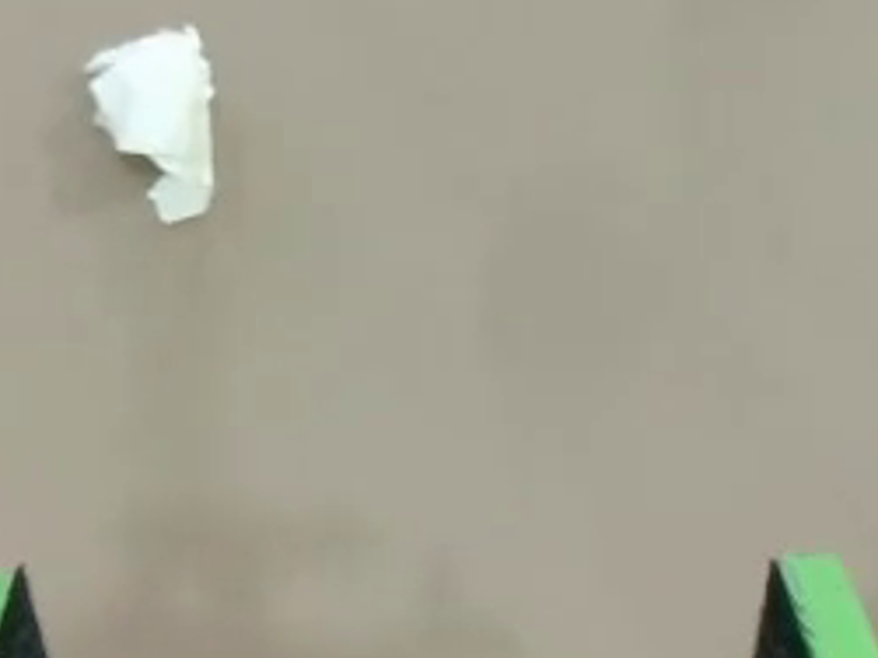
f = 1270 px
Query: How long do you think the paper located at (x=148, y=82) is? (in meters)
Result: around 0.070m
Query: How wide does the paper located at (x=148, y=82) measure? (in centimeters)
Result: around 3.6cm
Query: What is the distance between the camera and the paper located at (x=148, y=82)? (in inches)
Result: around 18.0in
